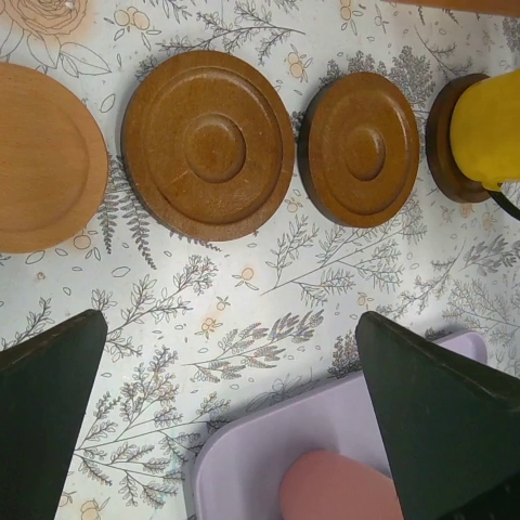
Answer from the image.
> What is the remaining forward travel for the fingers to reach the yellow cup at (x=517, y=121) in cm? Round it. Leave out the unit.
18
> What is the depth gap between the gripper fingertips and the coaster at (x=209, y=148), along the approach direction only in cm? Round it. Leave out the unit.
13
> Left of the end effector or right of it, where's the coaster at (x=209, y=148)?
left
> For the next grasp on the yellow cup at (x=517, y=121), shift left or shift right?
right
